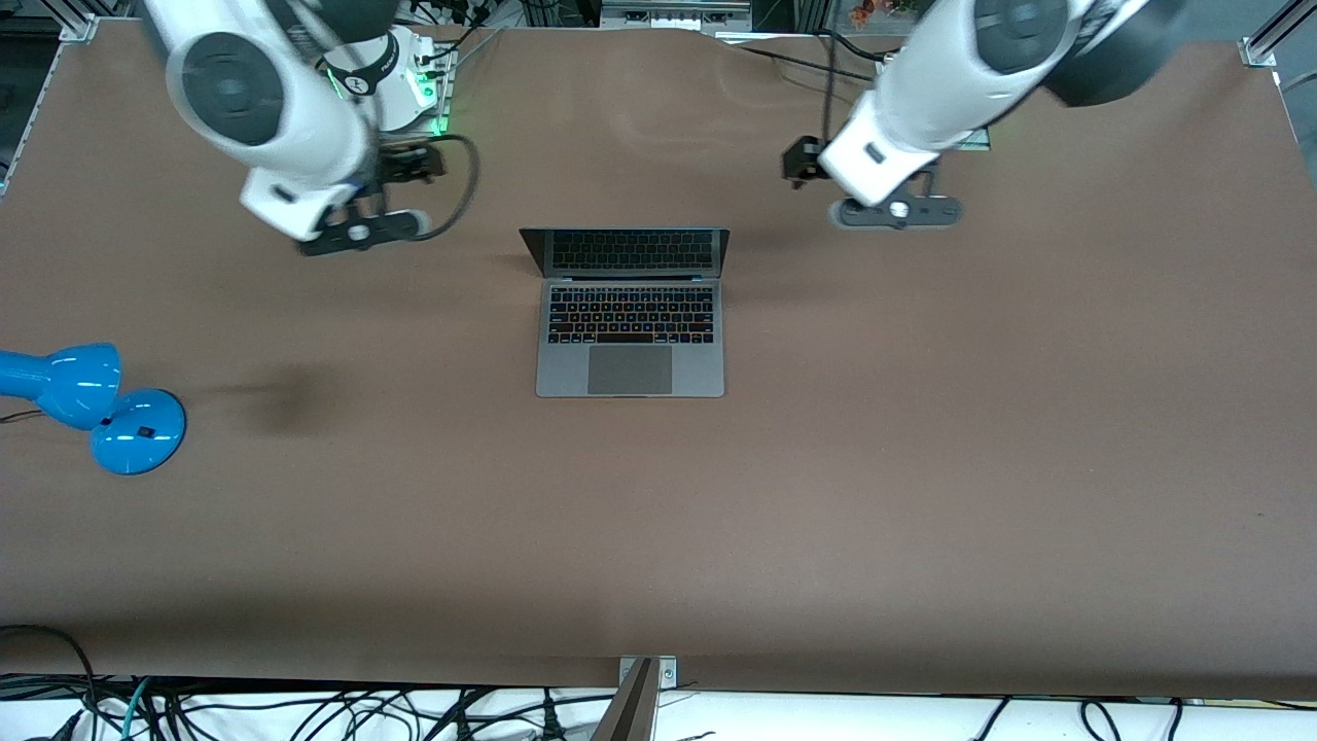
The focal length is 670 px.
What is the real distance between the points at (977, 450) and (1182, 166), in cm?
70.2
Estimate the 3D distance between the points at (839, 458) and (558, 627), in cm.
50.0
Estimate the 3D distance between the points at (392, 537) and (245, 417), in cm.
32.1
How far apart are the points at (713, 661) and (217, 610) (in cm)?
73.2
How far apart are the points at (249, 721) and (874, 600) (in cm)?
91.0
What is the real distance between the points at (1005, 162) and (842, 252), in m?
0.37
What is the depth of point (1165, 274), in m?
1.17
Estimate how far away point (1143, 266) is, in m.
1.17
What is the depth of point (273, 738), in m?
0.94
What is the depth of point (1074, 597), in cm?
99.4
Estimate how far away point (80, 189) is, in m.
1.22
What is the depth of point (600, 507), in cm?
103.5
